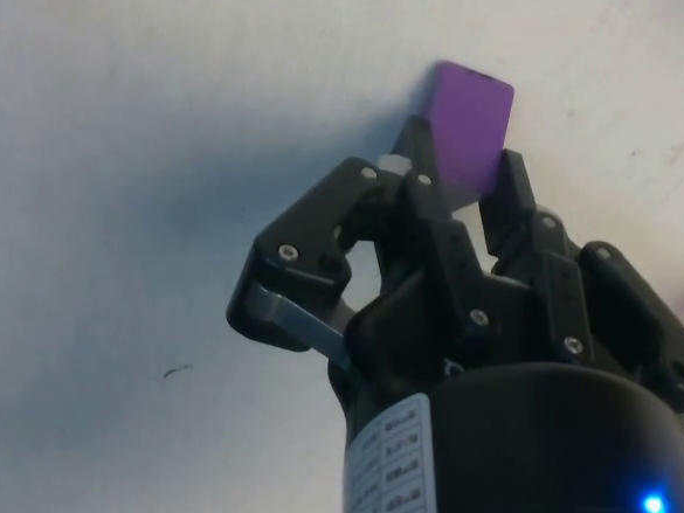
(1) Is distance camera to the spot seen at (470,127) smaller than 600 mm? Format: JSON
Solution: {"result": true}
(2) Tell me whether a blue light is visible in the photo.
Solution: Yes, a small blue light is glowing near the bottom right corner.
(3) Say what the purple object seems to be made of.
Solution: Possibly plastic or painted wood
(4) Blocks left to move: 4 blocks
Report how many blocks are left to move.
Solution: 4 blocks
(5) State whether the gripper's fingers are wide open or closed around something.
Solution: The fingers appear closed around a purple block.
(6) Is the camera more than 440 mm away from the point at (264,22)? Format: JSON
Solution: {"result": false}
